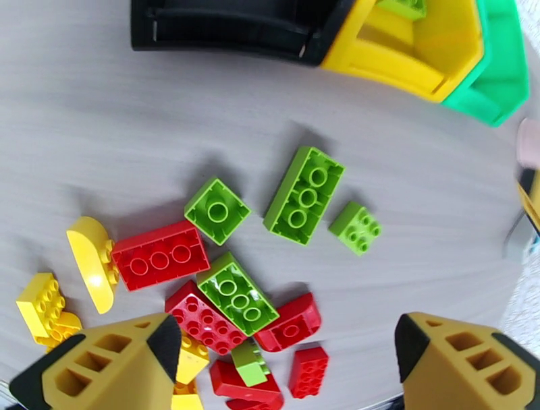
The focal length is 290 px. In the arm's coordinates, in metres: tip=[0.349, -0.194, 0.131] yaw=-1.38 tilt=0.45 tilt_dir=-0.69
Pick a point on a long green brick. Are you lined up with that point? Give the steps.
Long green brick: at (225, 284)
Spot straight below the gripper: (228, 244)
Gap right in the image ≈ -0.003 m
Gap up in the image ≈ -0.034 m
Image right, in the arm's axes = (cos(yaw), sin(yaw)) = (cos(-1.38), sin(-1.38)) = (0.190, -0.982)
Image up, in the arm's axes = (-sin(yaw), cos(yaw)) = (0.982, 0.190)
Move = gap right * image right + gap up * image up = -0.003 * (0.190, -0.982) + (-0.034) * (0.982, 0.190) = (-0.034, -0.004) m
New position = tip + move = (0.349, -0.194) + (-0.034, -0.004) = (0.315, -0.198) m
Length of the move = sqrt((-0.034)^2 + (-0.004)^2) = 0.034 m
Lined up (within 0.02 m)? 0.034 >= 0.02, so no
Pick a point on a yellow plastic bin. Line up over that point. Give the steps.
Yellow plastic bin: at (424, 56)
Spot straight below the gripper: (228, 244)
Gap right in the image ≈ 0.171 m
Gap up in the image ≈ 0.150 m
Image right, in the arm's axes = (cos(yaw), sin(yaw)) = (cos(-1.38), sin(-1.38)) = (0.190, -0.982)
Image up, in the arm's axes = (-sin(yaw), cos(yaw)) = (0.982, 0.190)
Move = gap right * image right + gap up * image up = 0.171 * (0.190, -0.982) + 0.150 * (0.982, 0.190) = (0.180, -0.139) m
New position = tip + move = (0.349, -0.194) + (0.180, -0.139) = (0.529, -0.333) m
Length of the move = sqrt(0.180^2 + (-0.139)^2) = 0.227 m
Lined up already (within 0.02 m)? 0.227 >= 0.02, so no
